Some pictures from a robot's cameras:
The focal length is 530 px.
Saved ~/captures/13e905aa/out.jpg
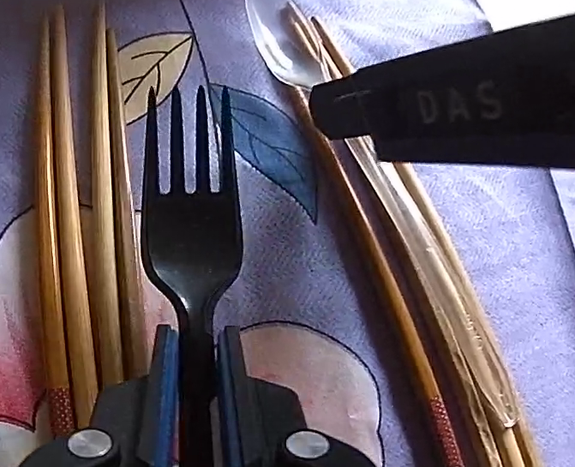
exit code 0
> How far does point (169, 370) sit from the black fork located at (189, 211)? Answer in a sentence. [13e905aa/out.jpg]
From the black fork located at (189, 211) to point (169, 370) it is 0.050m.
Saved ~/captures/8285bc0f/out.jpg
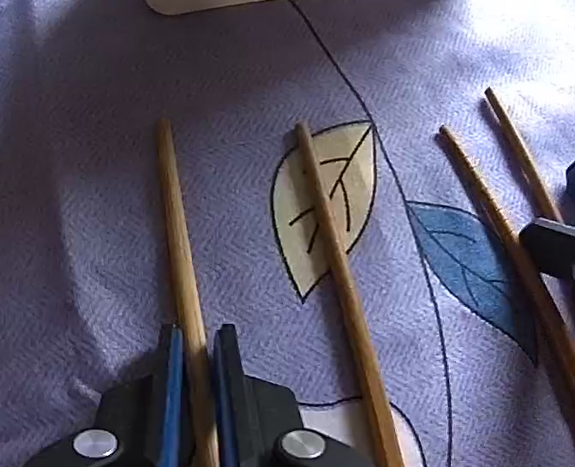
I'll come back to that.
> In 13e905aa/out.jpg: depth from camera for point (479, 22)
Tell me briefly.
The z-distance from the camera to point (479, 22) is 0.246m.
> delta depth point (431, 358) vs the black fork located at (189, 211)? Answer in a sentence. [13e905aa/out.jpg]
How much farther point (431, 358) is than the black fork located at (189, 211) from the camera: 0.030m.
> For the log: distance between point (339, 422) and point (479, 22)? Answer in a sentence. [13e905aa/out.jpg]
The vector from point (339, 422) to point (479, 22) has a length of 0.205m.
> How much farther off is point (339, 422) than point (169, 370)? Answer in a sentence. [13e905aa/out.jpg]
Compared with point (169, 370), point (339, 422) is farther from the lens by 0.052m.
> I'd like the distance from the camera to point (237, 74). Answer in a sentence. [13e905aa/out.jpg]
The distance between the camera and point (237, 74) comes out to 0.196m.
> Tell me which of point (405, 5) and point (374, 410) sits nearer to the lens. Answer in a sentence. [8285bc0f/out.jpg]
Comparing point (405, 5) with point (374, 410), the nearer to the camera is point (374, 410).
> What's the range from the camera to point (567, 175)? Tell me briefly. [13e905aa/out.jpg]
Point (567, 175) lies at roughly 0.222m from the camera.
